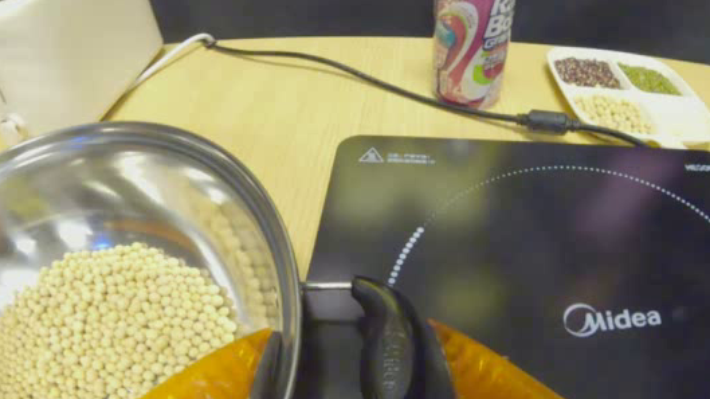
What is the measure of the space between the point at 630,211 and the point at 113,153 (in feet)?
1.006

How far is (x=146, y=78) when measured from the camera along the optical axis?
44.1 centimetres

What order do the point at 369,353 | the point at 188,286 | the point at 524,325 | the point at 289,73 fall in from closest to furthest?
the point at 369,353, the point at 524,325, the point at 188,286, the point at 289,73

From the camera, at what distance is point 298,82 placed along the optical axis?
413mm

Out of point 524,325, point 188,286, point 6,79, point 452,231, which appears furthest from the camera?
point 6,79

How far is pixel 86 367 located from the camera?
18.4cm

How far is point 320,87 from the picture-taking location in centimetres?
40.2

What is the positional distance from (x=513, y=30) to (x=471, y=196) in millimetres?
462

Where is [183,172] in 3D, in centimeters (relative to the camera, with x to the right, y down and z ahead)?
(-9.7, -1.6, 23.0)

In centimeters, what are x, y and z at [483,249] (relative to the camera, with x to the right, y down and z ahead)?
(5.9, 2.7, 19.3)

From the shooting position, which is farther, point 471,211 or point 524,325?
point 471,211

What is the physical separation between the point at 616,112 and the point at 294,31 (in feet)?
1.479

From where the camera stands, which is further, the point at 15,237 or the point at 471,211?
the point at 15,237

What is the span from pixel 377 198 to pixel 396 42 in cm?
32.8

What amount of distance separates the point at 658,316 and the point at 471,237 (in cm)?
10.3

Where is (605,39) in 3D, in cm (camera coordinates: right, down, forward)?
(38.5, -26.5, 53.4)

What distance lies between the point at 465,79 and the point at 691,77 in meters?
0.325

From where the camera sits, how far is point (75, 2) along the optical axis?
0.986ft

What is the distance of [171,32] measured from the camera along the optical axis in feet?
1.850

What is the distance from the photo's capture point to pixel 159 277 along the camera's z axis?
234mm

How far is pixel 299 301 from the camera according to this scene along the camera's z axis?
15.3 centimetres

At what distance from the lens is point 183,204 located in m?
0.235

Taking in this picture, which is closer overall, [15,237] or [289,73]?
[15,237]
